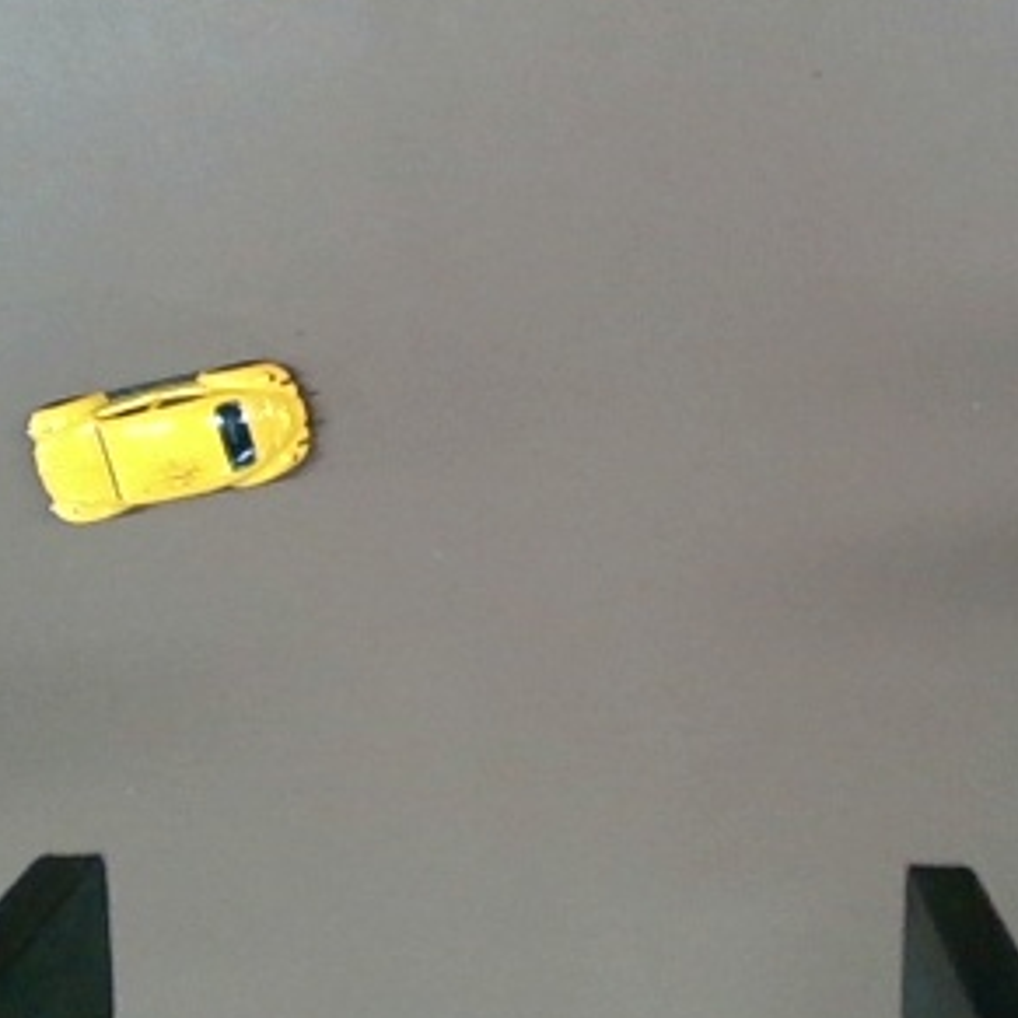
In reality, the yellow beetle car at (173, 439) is 4.4 cm wide.
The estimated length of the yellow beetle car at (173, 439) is 10.2 cm.
